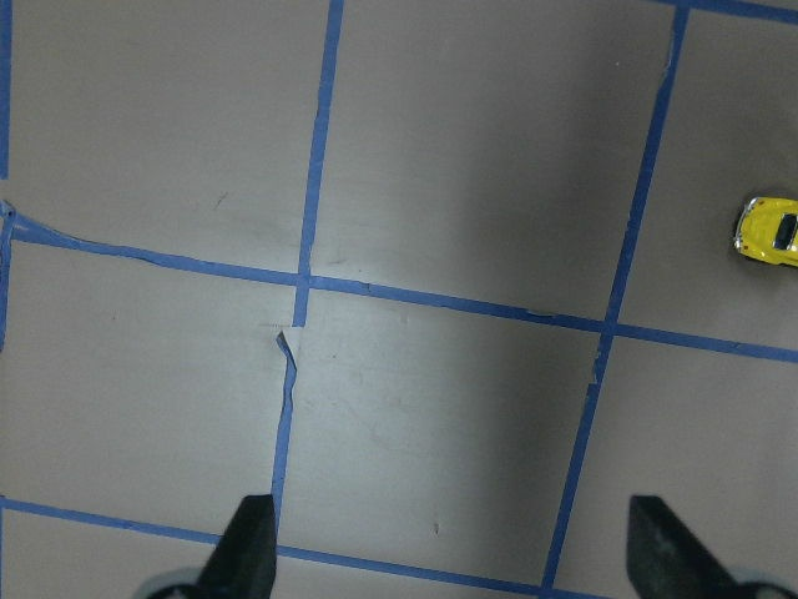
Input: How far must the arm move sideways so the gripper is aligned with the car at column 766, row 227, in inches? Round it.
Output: I'd say 10 inches to the right.
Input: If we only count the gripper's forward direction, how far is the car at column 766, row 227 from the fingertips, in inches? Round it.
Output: Close to 10 inches.
